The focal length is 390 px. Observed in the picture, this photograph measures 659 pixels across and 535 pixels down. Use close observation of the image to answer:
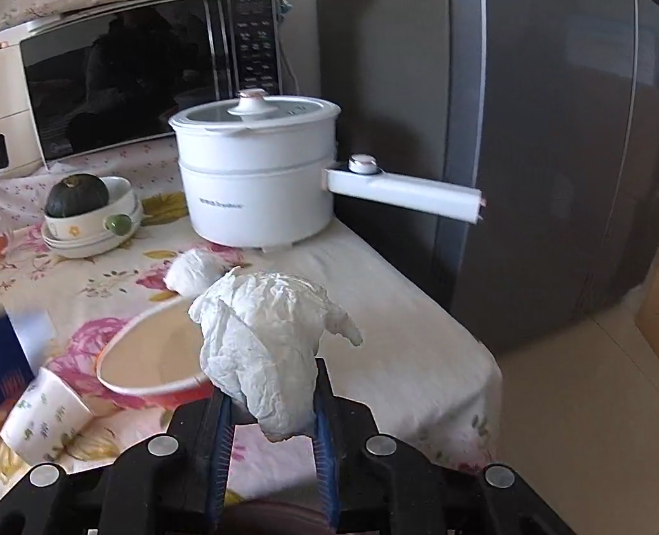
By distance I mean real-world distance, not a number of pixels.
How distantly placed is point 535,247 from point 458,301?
0.171m

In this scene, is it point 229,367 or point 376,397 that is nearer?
point 229,367

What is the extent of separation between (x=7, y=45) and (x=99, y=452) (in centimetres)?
82.8

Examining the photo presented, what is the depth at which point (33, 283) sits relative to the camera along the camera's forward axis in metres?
0.459

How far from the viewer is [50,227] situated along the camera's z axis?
0.477 m

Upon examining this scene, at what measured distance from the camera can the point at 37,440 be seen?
9.12 inches

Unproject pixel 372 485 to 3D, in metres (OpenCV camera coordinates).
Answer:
(0.010, 0.045, 0.072)

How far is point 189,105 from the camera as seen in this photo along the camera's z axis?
24.02 inches

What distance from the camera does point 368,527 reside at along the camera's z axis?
2.61 inches

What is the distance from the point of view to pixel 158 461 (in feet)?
0.219

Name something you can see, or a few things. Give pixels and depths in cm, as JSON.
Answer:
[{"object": "paper bowl", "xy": [154, 357], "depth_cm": 26.3}, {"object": "crumpled white tissue", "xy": [268, 345], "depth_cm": 9.7}]

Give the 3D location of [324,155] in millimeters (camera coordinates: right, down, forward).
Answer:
(-4, -146, 499)

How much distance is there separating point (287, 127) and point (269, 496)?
1.251 feet

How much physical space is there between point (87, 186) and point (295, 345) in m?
0.552

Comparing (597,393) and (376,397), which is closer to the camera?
(376,397)

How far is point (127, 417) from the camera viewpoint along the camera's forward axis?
29.1 centimetres

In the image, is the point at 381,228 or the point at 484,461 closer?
the point at 484,461

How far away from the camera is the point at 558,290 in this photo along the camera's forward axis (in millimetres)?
702
